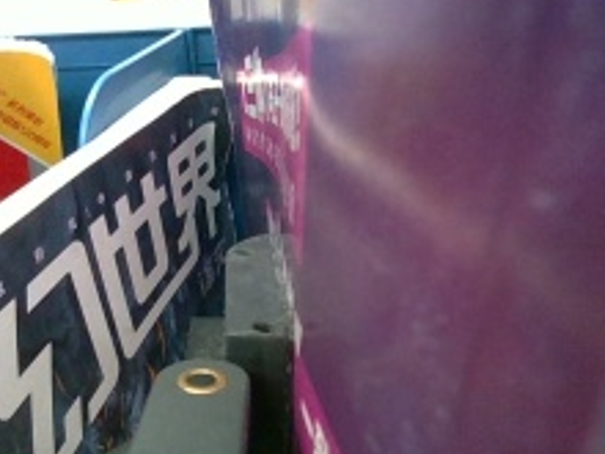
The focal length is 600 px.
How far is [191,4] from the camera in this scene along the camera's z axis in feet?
4.536

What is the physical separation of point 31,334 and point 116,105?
0.238 feet

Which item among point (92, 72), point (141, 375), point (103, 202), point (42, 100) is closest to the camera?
point (103, 202)

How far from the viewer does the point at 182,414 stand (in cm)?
6.5

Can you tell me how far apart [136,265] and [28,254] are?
0.046 m

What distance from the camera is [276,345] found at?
0.273ft

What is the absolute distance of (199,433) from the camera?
0.204ft

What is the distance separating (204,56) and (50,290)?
12.2 centimetres

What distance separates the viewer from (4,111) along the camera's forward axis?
0.188m

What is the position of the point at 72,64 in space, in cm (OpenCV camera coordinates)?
(-8.8, -6.2, 22.3)

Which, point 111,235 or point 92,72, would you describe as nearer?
point 111,235

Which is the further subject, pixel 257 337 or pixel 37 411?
pixel 37 411

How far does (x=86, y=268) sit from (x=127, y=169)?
0.031 meters

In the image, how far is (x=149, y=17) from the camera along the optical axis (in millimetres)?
1370

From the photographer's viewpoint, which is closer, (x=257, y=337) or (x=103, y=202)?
(x=257, y=337)

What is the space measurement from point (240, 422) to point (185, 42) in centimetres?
17.1

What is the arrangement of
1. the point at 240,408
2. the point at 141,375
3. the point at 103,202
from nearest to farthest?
1. the point at 240,408
2. the point at 103,202
3. the point at 141,375

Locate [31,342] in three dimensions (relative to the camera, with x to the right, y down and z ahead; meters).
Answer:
(-0.053, 0.023, 0.112)

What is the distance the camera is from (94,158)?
13.7 cm

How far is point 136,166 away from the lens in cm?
15.5

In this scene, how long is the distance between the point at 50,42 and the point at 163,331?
12.5 centimetres

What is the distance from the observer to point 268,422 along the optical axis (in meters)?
0.085

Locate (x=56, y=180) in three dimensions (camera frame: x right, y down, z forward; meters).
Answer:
(-0.053, -0.010, 0.125)
